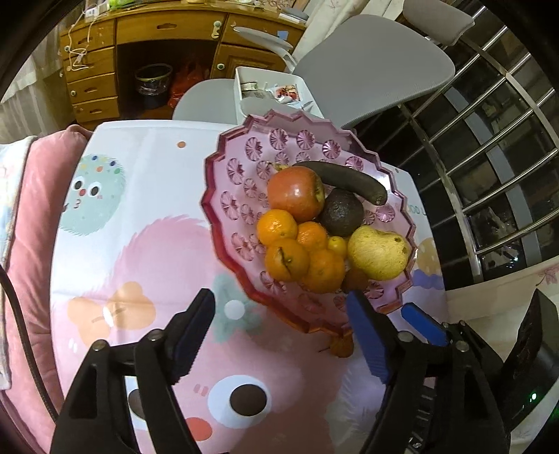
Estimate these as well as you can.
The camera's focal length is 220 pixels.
### Find the depth of the surface at x=284, y=212. Round it.
21cm

### From the camera, how far is the surface at x=187, y=285? Round it.
20cm

### Find which of the surface at x=407, y=344 and the surface at x=259, y=64 lies farther from the camera.
the surface at x=259, y=64

### Roughly how far is the surface at x=403, y=126 from the surface at x=407, y=344 in the actual scene? Round it.
74cm

### What's the depth to the surface at x=430, y=102? Round it.
44cm

### please estimate depth for the surface at x=192, y=177
Round it.
24cm

